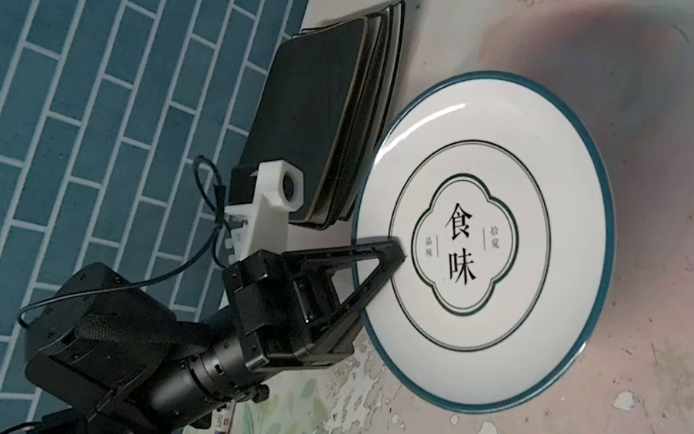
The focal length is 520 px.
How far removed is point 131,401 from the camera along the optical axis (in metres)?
0.35

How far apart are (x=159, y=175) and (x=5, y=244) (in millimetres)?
184

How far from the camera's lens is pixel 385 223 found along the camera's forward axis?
0.34 m

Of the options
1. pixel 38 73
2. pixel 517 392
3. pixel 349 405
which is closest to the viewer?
pixel 517 392

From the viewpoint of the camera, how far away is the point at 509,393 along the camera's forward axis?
26.4 cm

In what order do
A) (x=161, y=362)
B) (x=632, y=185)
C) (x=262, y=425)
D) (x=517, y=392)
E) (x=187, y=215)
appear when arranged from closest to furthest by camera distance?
(x=517, y=392) → (x=632, y=185) → (x=161, y=362) → (x=262, y=425) → (x=187, y=215)

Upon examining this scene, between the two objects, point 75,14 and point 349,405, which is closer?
point 349,405

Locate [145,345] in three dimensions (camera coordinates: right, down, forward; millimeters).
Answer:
(-116, 71, 325)

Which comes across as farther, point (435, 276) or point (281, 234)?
point (281, 234)

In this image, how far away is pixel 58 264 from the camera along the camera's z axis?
69.3cm

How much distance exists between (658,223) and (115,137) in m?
0.65

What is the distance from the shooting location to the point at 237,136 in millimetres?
796

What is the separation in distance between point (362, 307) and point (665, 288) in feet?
0.59

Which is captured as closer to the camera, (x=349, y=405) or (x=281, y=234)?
(x=281, y=234)

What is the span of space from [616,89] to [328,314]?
23.4 cm

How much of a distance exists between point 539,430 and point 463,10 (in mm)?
345

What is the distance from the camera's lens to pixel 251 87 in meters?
0.80

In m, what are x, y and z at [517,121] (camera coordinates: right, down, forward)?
(0.096, -0.049, 0.279)

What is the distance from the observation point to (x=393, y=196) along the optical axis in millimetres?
342

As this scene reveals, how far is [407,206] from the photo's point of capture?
0.33m

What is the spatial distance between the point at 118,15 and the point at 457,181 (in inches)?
22.34

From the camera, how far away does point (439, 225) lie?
1.039ft

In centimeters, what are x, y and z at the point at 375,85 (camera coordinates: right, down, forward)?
(3.1, -12.2, 51.2)
